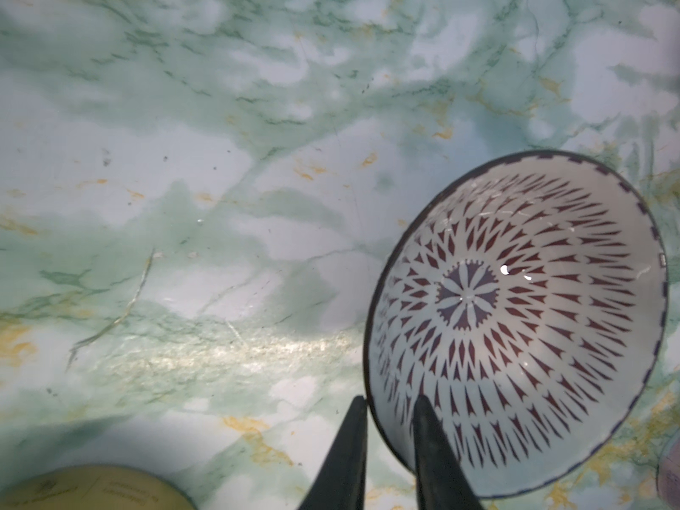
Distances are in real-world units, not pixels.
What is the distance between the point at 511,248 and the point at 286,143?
111 mm

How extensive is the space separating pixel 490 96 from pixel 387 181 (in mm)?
66

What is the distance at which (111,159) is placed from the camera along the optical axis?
4.95 inches

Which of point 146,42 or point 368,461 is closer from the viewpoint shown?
point 146,42

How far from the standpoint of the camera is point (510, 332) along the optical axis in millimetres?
131

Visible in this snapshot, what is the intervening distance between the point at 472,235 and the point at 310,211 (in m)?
0.076

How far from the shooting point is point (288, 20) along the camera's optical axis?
0.398ft

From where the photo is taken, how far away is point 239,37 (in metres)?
0.121

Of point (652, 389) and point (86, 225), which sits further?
point (652, 389)

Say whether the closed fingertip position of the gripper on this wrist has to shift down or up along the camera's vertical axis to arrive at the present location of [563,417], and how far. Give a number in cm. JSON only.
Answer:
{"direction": "down", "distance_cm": 1.8}

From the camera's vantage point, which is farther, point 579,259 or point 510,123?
point 510,123

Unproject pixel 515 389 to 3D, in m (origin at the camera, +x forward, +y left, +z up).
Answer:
(0.127, -0.085, -0.061)

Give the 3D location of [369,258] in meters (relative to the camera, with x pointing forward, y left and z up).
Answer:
(0.140, -0.016, -0.001)

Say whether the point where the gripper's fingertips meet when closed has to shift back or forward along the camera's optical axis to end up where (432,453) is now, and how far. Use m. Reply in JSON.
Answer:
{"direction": "back", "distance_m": 0.031}

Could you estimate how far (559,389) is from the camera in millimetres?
118

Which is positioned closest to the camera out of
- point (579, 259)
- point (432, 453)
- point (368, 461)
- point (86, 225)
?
point (432, 453)

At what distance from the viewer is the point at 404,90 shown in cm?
12.9

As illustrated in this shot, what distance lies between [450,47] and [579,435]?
0.564 ft

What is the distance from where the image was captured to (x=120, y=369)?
139 mm

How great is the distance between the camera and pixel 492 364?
0.432ft

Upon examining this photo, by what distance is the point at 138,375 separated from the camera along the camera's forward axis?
0.140 meters

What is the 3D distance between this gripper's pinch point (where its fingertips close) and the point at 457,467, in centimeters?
3.7

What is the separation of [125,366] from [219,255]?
6.0 cm

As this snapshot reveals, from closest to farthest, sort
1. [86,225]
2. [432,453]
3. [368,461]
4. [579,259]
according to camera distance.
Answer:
1. [432,453]
2. [579,259]
3. [86,225]
4. [368,461]

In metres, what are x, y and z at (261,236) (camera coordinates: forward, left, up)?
(0.134, 0.034, 0.008)

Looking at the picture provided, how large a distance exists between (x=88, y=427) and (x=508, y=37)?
25.5 centimetres

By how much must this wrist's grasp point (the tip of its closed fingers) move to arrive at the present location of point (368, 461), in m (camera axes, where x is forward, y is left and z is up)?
(0.063, -0.001, -0.057)
